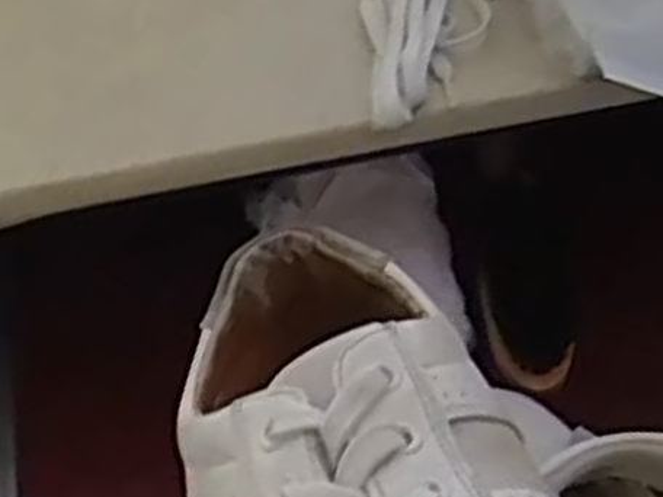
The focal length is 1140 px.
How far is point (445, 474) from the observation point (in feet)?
0.80

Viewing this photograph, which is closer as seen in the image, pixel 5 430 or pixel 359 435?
pixel 359 435

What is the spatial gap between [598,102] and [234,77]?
17.3 centimetres

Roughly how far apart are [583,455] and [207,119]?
232 mm

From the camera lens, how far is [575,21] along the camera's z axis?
0.51 meters

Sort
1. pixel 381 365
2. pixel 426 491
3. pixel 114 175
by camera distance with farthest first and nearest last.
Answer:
pixel 114 175 → pixel 381 365 → pixel 426 491

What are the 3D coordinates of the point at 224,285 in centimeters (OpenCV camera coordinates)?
(-3.2, 1.1, 34.9)

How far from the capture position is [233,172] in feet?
1.71

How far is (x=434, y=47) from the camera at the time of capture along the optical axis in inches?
21.15

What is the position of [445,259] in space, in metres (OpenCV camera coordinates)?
(0.065, 0.006, 0.640)

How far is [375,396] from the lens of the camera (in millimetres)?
254

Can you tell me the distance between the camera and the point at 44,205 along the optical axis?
0.51m

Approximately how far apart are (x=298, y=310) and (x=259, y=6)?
0.26 meters

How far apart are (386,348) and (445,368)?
1.6 cm

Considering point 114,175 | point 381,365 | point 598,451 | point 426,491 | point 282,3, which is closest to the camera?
point 426,491

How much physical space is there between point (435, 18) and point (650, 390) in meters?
0.28

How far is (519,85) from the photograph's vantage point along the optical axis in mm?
524

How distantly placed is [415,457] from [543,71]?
309 mm

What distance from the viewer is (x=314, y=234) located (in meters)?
0.35

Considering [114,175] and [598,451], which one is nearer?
[598,451]

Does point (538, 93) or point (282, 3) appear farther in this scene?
point (282, 3)

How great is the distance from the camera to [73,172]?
1.695ft

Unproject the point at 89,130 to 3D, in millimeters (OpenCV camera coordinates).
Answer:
(-111, -55, 531)
